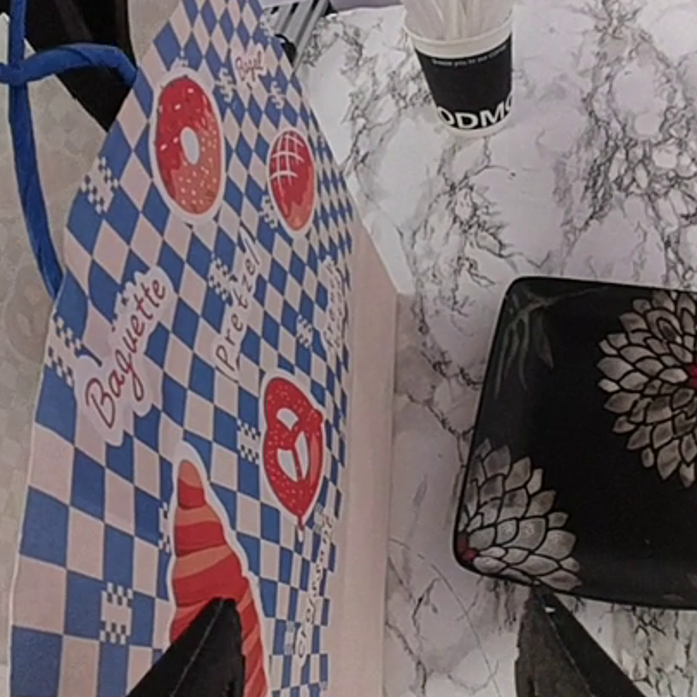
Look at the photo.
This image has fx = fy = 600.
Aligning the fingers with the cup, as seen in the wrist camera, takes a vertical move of 77 millimetres up.
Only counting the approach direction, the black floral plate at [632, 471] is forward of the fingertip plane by 182 millimetres.
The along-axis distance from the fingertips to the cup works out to 406 millimetres.
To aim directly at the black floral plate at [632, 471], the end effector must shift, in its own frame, down.
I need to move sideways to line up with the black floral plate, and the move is 147 millimetres to the right.
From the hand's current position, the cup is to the right.
